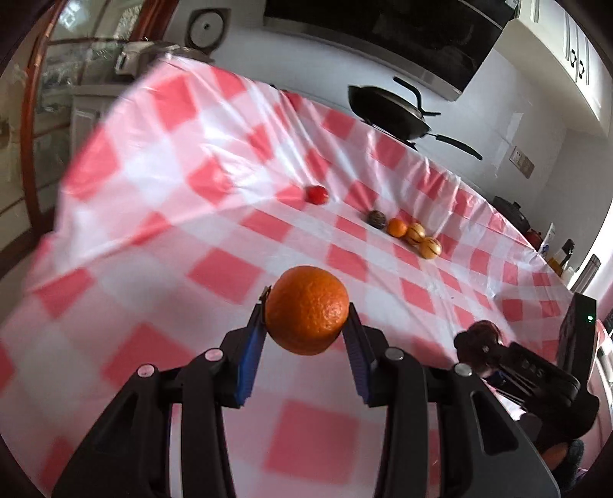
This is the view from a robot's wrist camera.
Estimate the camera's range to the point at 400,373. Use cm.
~6.2 cm
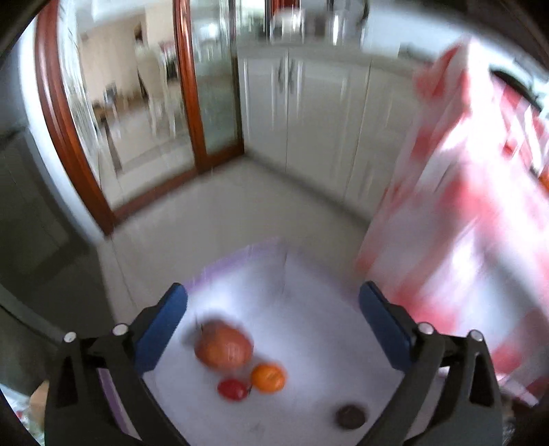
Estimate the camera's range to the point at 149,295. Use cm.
~75.7 cm
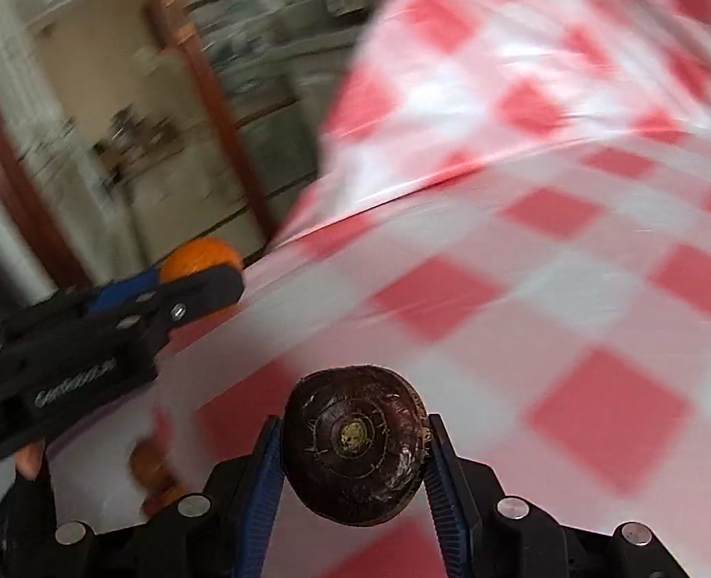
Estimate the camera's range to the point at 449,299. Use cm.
~22.3 cm
